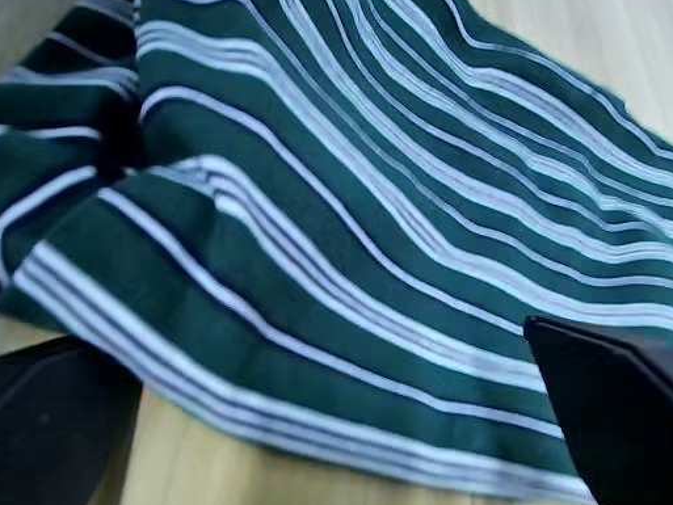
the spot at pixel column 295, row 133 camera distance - 11.8 cm
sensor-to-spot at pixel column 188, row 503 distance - 8.9 cm
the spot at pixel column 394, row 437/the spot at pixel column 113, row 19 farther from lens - The spot at pixel column 113, row 19
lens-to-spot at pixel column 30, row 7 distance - 12.6 cm
